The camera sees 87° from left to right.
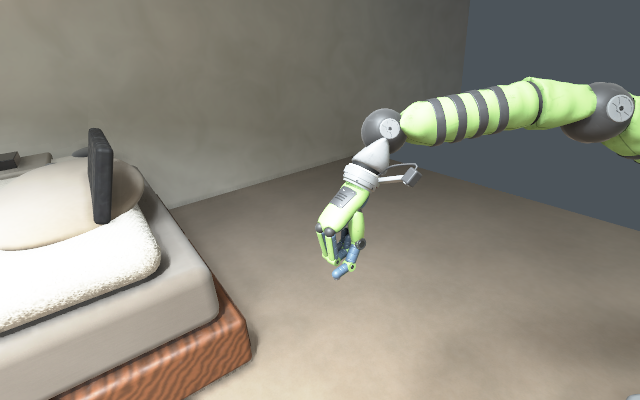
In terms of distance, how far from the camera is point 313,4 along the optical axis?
3432 mm

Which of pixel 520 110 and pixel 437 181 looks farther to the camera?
pixel 437 181

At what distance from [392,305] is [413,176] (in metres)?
1.500

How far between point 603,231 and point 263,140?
298.5 cm

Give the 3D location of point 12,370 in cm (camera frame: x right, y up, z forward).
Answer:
(-96.7, -53.6, 105.9)

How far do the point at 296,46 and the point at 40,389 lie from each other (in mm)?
3293

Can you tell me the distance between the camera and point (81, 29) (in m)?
2.462

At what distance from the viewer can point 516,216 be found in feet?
8.688

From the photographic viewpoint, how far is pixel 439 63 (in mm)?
4786

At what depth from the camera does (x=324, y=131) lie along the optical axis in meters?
3.994

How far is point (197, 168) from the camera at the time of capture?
10.698ft

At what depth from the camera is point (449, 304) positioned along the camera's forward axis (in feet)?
6.005

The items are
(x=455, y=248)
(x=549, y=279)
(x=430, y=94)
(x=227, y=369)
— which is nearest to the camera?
(x=227, y=369)

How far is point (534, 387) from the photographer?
1373mm

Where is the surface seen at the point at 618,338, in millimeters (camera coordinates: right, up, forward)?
(1381, -641, 1559)

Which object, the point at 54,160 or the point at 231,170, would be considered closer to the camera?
the point at 54,160

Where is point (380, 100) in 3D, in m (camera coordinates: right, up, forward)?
(0.782, 1.287, 4.356)

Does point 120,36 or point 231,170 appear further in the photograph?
point 231,170

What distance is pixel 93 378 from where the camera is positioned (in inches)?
49.26

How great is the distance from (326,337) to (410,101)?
383.8cm

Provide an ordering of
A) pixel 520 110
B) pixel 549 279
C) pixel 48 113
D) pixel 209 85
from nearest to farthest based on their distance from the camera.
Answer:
pixel 520 110 < pixel 549 279 < pixel 48 113 < pixel 209 85

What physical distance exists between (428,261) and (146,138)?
8.242ft

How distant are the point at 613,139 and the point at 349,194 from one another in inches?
19.11
